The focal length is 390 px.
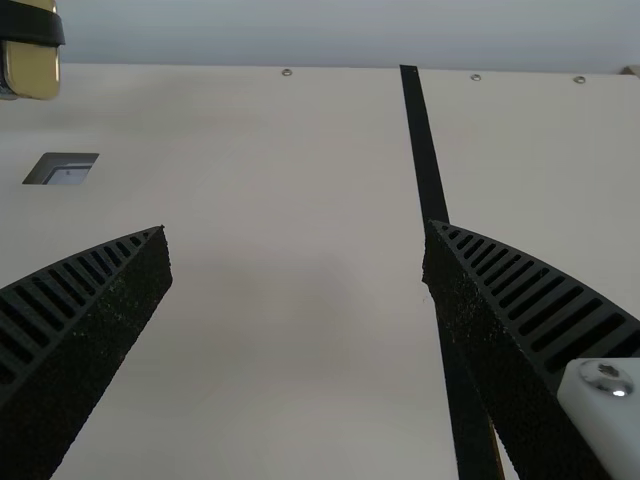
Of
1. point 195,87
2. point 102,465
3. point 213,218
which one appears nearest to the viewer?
point 102,465

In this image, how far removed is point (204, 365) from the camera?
0.286 m

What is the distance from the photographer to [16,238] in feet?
1.167

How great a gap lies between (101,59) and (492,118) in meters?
0.573

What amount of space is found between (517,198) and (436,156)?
3.73 inches

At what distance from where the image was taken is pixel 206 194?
39.3cm

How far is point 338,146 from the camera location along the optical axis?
44.1cm

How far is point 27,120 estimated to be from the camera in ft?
1.532

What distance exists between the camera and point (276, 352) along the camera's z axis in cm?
29.3

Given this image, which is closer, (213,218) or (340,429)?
(340,429)

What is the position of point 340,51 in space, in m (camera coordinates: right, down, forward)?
(0.029, -0.278, 0.578)

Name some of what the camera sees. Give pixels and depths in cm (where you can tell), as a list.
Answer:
- scanner window [69,172]
- black strip [422,151]: 43.7 cm

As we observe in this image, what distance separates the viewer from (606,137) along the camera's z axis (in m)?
0.460

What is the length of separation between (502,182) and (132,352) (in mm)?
380

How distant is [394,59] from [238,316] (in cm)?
46.3

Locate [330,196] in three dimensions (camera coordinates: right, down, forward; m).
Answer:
(0.010, -0.043, 0.394)

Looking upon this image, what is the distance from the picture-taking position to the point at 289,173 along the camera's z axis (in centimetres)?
41.3

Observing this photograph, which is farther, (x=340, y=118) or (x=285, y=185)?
(x=340, y=118)
